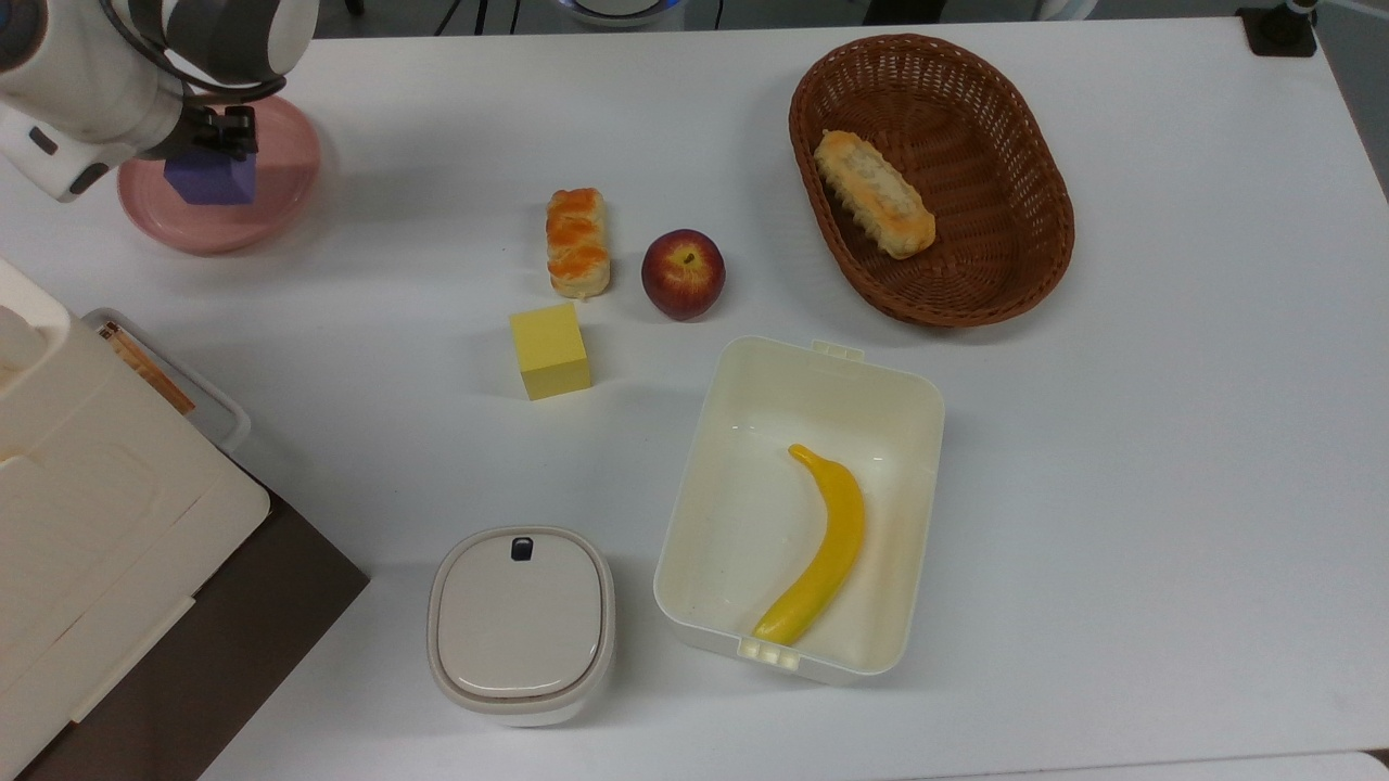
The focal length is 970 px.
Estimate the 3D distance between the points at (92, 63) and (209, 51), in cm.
6.8
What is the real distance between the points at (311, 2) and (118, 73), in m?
0.130
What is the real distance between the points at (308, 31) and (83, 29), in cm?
12.9
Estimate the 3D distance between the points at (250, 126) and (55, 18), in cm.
25.2
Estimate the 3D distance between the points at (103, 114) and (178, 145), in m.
0.119
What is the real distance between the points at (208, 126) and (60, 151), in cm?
13.1
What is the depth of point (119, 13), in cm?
61.3
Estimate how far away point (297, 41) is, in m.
0.633
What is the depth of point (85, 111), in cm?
62.0
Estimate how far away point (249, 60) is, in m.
0.617
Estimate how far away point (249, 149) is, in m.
0.842
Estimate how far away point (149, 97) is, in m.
0.672
